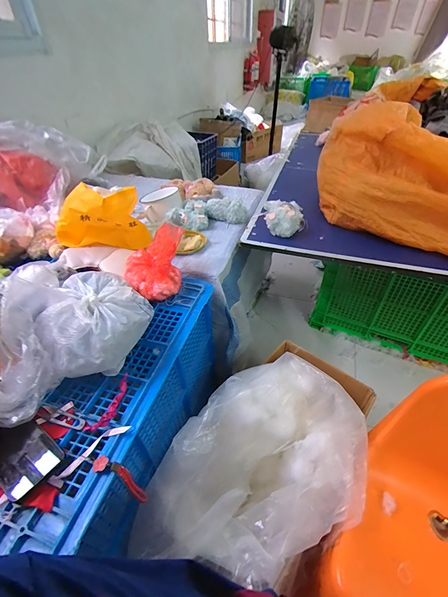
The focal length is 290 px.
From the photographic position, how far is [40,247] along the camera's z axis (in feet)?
2.803

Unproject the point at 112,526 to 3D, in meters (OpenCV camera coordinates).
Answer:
(-0.196, 0.403, 0.506)

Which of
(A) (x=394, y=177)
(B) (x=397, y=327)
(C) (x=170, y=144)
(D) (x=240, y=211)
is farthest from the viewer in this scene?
(C) (x=170, y=144)

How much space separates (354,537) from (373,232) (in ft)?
2.403

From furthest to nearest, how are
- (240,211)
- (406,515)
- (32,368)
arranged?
(240,211), (406,515), (32,368)

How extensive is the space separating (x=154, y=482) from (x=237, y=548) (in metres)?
0.187

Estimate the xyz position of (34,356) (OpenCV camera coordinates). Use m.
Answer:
(-0.321, 0.098, 0.485)

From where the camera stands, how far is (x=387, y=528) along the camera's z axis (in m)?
0.544

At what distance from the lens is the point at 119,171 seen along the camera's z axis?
144.4 cm

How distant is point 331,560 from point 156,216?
0.998 metres

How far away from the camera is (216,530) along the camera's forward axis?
0.515 meters

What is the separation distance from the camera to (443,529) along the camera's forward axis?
1.822ft

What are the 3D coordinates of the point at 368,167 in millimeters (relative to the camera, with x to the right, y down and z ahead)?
(427, -387, 845)

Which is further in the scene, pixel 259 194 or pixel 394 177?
pixel 259 194

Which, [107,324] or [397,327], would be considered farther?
[397,327]

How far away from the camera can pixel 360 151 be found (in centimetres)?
84.7

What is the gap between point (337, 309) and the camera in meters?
1.238

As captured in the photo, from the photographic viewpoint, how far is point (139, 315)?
56.4 cm

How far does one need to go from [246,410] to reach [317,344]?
758mm

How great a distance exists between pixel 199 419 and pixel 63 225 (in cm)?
63.0

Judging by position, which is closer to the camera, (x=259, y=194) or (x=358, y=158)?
(x=358, y=158)

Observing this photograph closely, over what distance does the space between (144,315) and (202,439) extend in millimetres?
265

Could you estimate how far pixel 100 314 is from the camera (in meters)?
0.520
